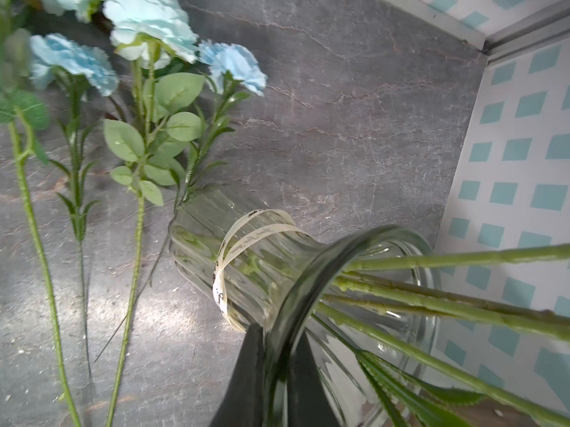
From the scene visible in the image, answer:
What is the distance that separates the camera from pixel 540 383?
31.5 cm

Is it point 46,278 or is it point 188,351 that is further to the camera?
point 188,351

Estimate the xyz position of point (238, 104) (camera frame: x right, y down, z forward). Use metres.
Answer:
(-0.057, -0.124, 0.284)

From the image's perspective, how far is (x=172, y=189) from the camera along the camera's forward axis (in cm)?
27.7

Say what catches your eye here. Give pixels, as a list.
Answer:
- glass vase [251,259]

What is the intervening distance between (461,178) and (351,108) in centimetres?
23.6

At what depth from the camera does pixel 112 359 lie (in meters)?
0.29

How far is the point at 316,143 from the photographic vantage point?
323 millimetres

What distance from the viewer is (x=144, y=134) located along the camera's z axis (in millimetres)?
242

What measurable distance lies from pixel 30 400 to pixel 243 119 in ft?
1.31

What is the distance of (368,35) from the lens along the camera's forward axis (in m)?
0.32

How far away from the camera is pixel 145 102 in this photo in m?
0.23

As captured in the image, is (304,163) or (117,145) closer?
(117,145)

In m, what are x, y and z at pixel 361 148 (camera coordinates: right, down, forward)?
(0.107, -0.086, 0.345)

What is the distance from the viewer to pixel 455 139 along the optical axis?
39.7cm

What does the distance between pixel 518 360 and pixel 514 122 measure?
30.8 cm

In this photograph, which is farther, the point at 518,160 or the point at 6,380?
the point at 518,160

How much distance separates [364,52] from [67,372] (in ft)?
1.74
